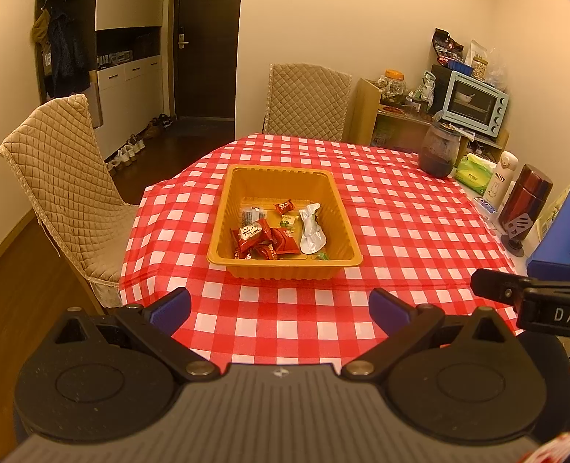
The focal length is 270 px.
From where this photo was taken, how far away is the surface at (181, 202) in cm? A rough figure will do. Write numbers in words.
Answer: fifty-five centimetres
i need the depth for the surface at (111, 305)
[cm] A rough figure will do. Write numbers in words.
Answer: eighty-six centimetres
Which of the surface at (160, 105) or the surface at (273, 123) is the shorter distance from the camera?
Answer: the surface at (273, 123)
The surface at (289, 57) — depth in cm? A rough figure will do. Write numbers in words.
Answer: one hundred thirty-seven centimetres
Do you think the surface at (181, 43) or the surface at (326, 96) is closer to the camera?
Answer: the surface at (326, 96)
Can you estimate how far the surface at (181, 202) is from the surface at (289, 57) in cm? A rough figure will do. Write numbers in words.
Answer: one hundred twenty-nine centimetres
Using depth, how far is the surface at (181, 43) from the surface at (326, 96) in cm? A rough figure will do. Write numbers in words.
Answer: two hundred forty-seven centimetres
